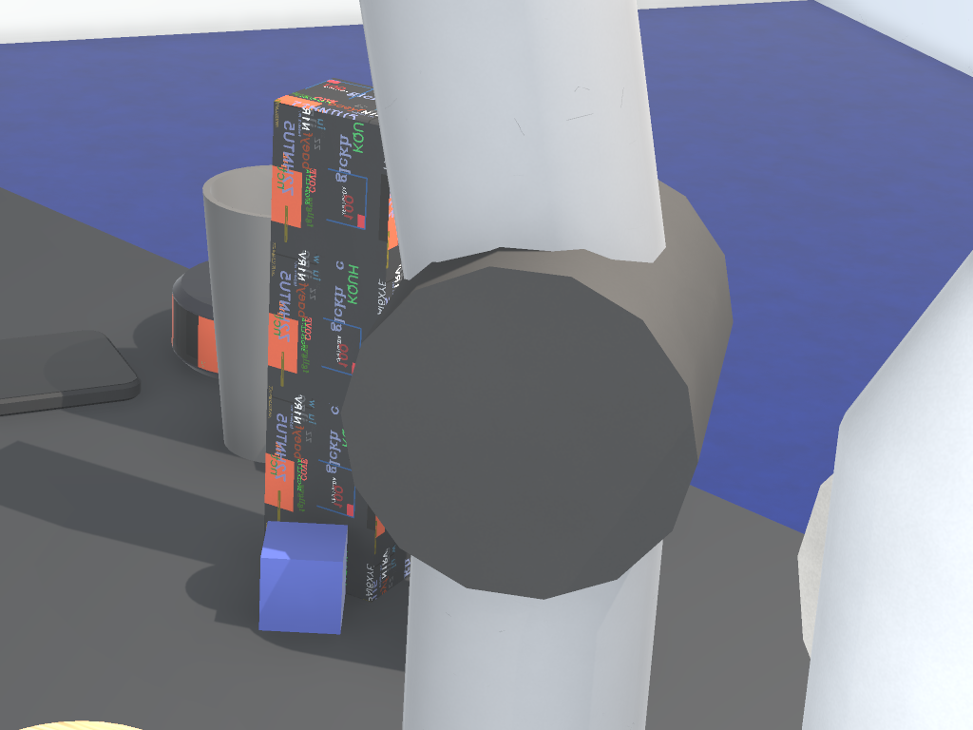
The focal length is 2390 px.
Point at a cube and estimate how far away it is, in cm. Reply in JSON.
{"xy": [303, 577], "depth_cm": 86.9}
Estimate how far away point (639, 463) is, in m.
0.60
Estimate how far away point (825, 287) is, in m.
3.28
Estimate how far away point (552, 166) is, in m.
0.59
